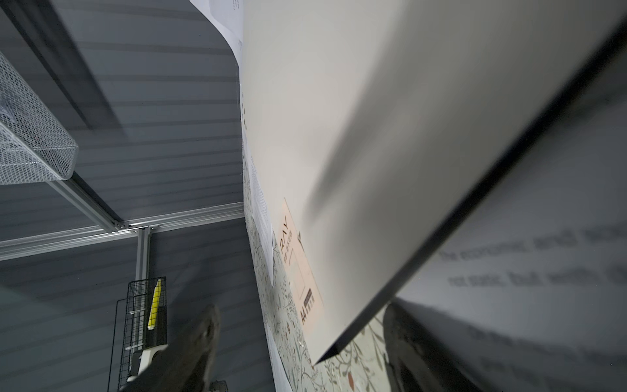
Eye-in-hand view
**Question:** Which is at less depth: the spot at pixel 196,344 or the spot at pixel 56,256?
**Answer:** the spot at pixel 196,344

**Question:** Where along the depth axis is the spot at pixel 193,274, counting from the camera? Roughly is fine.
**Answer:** 787 mm

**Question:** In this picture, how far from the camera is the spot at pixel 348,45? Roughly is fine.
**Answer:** 75 mm

